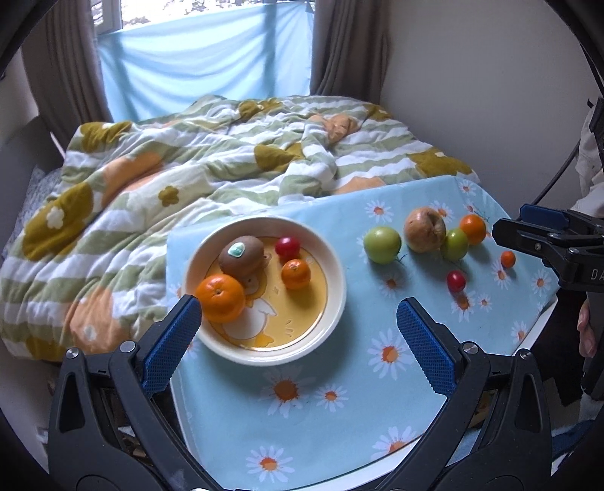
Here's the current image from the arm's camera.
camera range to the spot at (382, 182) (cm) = 67.9
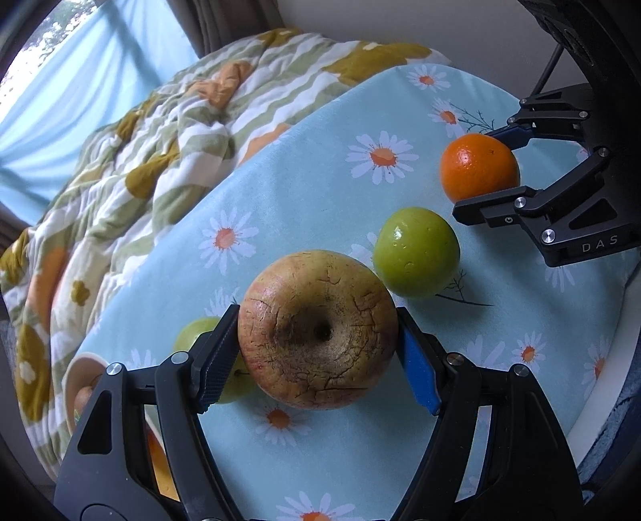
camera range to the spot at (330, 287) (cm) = 9.2
